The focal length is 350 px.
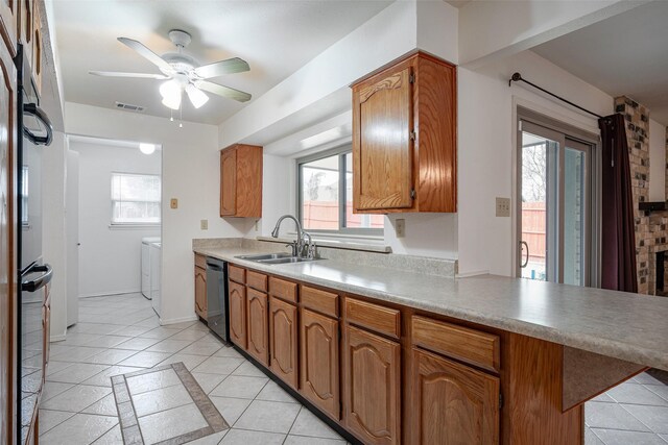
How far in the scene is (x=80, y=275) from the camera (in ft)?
16.8

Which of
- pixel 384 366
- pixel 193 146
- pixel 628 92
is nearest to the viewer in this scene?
pixel 384 366

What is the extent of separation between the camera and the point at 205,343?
329cm

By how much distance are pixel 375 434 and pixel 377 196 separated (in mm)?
1194

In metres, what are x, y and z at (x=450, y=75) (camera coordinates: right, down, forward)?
(0.62, -0.79, 1.89)

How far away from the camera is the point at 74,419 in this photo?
2.04 meters

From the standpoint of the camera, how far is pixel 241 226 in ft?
14.3

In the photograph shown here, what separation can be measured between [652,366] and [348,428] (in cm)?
137

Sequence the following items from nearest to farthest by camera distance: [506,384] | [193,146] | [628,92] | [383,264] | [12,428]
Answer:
[12,428] → [506,384] → [383,264] → [628,92] → [193,146]

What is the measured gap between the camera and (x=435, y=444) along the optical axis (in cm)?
136

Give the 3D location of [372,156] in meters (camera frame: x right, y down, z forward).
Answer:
(0.22, -0.38, 2.05)

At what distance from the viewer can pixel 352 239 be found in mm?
3088

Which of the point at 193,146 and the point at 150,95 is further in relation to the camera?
the point at 193,146

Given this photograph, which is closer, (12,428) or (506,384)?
(12,428)

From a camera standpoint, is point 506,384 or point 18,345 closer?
point 18,345

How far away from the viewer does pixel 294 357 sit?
2.16m

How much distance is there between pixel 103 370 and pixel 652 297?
11.2 feet

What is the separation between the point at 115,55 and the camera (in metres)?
2.41

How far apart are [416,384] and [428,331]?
0.24 meters

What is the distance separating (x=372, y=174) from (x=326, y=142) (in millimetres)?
1340

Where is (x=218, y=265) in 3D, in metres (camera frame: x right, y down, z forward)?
(-1.07, 0.40, 3.25)

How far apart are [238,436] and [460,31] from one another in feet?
8.12

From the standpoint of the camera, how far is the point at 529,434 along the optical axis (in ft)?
3.96
